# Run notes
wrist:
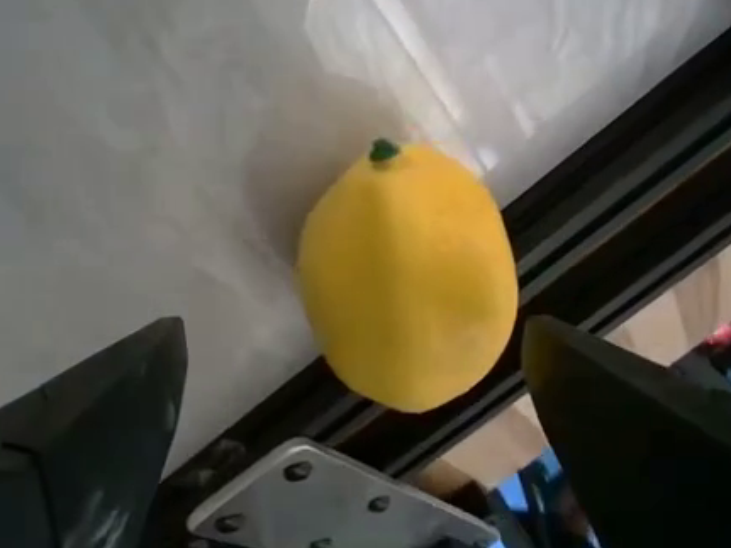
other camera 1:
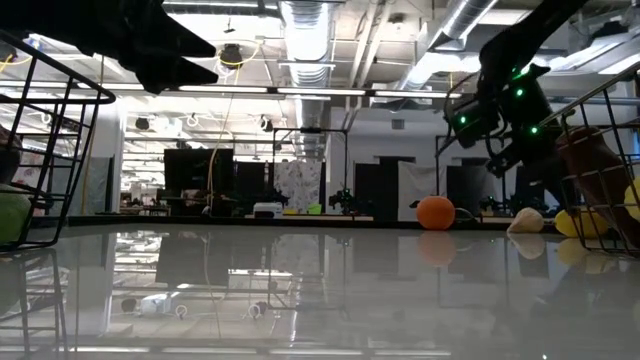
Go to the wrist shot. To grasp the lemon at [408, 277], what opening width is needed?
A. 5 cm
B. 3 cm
A. 5 cm
